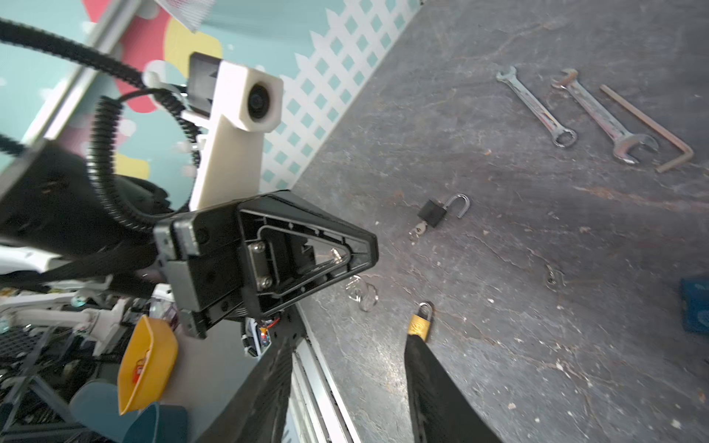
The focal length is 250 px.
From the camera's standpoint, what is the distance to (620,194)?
24.3 centimetres

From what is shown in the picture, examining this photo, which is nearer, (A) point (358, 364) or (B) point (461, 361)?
(B) point (461, 361)

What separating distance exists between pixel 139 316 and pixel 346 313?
113.1 cm

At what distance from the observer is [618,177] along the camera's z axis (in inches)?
9.79

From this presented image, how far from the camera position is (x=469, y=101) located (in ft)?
1.325

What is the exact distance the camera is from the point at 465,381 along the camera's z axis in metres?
0.259

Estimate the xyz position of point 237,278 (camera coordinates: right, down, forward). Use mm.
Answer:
(-67, 38, 150)

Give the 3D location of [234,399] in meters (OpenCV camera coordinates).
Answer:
(-0.030, 0.046, 0.065)

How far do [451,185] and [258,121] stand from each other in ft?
0.970

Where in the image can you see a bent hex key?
(652, 130)

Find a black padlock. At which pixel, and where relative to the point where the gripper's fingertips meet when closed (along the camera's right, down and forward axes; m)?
(437,212), offset (0.125, -0.050, 0.253)

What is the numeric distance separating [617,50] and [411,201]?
29.5 centimetres

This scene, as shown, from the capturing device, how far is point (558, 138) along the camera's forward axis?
0.296 m

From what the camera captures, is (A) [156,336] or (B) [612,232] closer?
(B) [612,232]

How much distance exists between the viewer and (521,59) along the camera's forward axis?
37.5 cm

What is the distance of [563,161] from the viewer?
0.285 meters

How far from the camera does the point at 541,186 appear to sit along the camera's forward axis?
28.9cm

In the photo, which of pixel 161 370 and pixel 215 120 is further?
pixel 161 370

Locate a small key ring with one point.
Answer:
[360, 295]

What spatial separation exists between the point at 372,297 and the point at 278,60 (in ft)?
1.784
